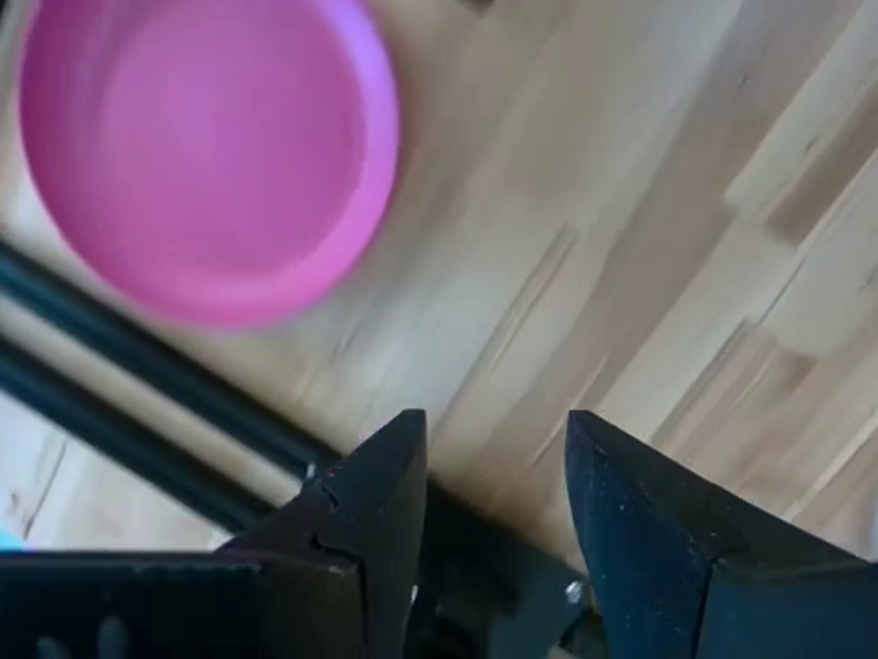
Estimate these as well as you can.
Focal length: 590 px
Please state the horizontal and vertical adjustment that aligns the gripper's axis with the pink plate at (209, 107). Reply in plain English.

Move the gripper 13.4 cm left and 6.2 cm up.

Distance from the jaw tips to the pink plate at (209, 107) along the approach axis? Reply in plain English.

22.6 cm more.

